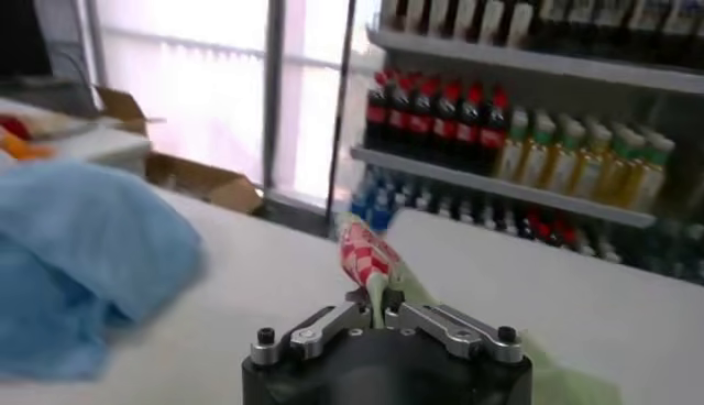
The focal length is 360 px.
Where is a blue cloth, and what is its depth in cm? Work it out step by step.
Pixel: (76, 259)
Edge pixels: (101, 166), (101, 369)
Size in the image = 369 - 166 = 203 px
True size ~ 19.4 cm
Distance = focal length * true size / size in the image = 360 * 19.4 / 203 = 34.4 cm
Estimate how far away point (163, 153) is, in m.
2.185
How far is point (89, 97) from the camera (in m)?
2.184
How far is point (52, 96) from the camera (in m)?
2.055
